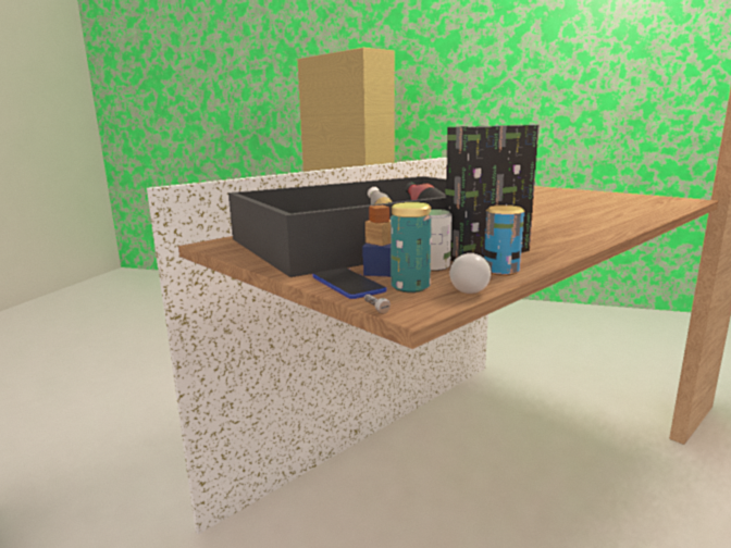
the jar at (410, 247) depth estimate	0.844 m.
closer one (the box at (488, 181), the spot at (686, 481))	The box at (488, 181).
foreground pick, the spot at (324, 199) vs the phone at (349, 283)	The phone at (349, 283).
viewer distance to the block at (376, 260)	0.959 m.
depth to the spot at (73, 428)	2.152 m.
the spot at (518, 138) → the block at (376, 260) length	0.384 m.
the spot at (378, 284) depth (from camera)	0.896 m.
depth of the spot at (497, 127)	0.994 m.
